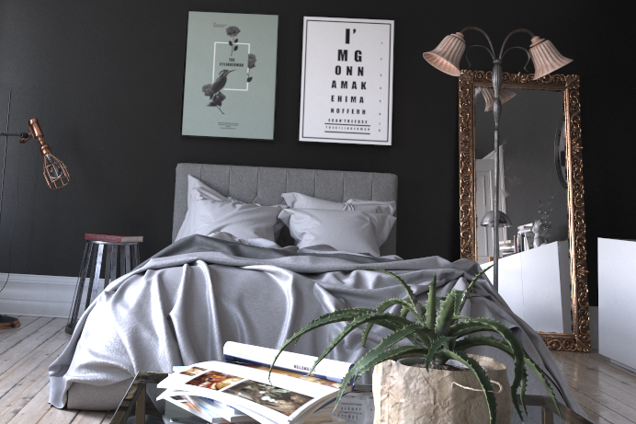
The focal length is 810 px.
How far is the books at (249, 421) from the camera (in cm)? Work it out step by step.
Endpoints: (181, 408), (343, 420)
Physical size ≈ 35.1 cm
Apparent size = √((343 − 181)² + (420 − 408)²) = 162 px
Depth = focal length × physical size ÷ apparent size = 810 × 35.1 ÷ 162 = 175.5 cm
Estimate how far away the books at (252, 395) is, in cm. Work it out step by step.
Endpoints: (171, 375), (306, 407)
Physical size ≈ 30.4 cm
Apparent size = √((306 − 171)² + (407 − 375)²) = 139 px
Depth = focal length × physical size ÷ apparent size = 810 × 30.4 ÷ 139 = 177.2 cm
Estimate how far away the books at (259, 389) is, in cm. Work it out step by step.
Endpoints: (172, 373), (319, 408)
Physical size ≈ 33.2 cm
Apparent size = √((319 − 172)² + (408 − 373)²) = 151 px
Depth = focal length × physical size ÷ apparent size = 810 × 33.2 ÷ 151 = 178.1 cm
